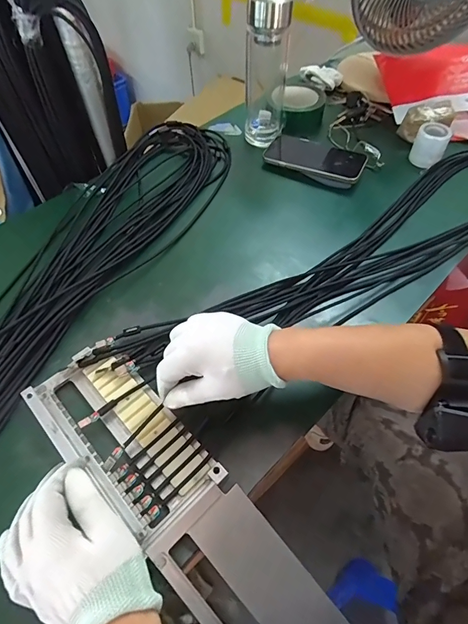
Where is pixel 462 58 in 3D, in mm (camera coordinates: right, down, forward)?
(421, -466, 666)

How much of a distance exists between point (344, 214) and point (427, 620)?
51.3 centimetres

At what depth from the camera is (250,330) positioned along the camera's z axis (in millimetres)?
343

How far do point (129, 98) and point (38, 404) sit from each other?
202.9 cm

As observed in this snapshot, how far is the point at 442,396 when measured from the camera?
1.079ft

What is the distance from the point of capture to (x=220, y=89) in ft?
4.968

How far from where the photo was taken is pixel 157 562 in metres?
0.307

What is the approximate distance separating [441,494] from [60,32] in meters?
0.694

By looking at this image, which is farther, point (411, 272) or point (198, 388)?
point (411, 272)

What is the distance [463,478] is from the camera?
0.361 metres

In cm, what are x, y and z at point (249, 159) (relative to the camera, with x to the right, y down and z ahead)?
(2.6, -25.8, 62.3)

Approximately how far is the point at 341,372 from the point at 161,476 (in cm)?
18.9

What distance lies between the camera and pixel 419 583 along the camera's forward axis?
15.52 inches

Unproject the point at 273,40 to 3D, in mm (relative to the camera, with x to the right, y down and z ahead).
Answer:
(58, -390, 527)

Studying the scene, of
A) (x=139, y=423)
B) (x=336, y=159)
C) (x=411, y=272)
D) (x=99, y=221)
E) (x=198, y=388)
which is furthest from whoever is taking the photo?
(x=336, y=159)

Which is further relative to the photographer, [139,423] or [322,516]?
[322,516]

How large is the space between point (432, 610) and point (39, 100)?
78.0 cm

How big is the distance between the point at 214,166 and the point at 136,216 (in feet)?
0.538

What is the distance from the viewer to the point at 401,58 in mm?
651

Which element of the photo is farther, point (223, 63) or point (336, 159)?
point (223, 63)

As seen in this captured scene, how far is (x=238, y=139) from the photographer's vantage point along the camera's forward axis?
657 mm

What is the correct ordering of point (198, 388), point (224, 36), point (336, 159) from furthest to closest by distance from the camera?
point (224, 36)
point (336, 159)
point (198, 388)

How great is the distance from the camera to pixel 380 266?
493 millimetres
